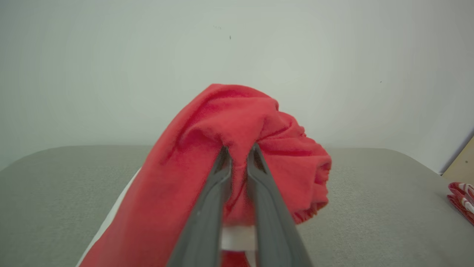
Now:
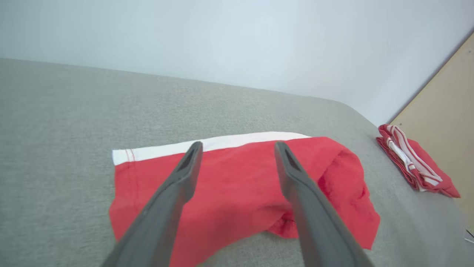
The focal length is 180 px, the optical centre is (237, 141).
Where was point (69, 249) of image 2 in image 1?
out of view
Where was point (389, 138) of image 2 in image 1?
[464, 199]
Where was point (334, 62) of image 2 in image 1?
[381, 110]
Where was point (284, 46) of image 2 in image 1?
[328, 104]
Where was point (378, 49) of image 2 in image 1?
[427, 92]
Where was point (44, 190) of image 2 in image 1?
out of view
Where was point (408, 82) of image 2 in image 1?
[467, 118]
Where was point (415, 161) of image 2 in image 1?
out of view
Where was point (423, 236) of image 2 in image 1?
out of view
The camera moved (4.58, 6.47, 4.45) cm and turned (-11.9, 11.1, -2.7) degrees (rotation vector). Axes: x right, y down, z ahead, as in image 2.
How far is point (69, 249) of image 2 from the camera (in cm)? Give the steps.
Same point in image 1: out of view, so can't triangulate
Depth by eye ≈ 12.4 cm
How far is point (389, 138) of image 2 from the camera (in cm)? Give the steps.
Same point in image 1: (464, 199)
Lens distortion: too large to triangulate
Depth by eye ≈ 39.8 cm
